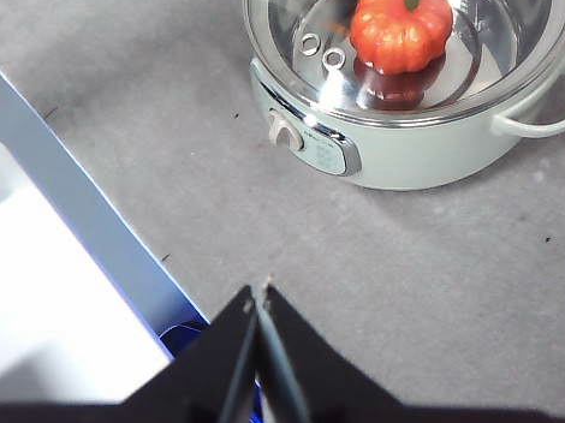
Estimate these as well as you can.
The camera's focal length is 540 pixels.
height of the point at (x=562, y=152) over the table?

0.0 centimetres

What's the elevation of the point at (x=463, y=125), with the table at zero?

12.5 centimetres

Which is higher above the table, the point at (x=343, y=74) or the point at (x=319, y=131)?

The point at (x=319, y=131)

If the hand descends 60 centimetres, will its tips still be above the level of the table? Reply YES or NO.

NO

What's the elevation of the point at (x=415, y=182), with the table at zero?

4.3 centimetres

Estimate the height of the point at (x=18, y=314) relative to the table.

0.0 centimetres

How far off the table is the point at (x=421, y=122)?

13.3 centimetres

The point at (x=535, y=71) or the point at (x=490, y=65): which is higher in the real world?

The point at (x=535, y=71)

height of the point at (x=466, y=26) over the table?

3.7 centimetres

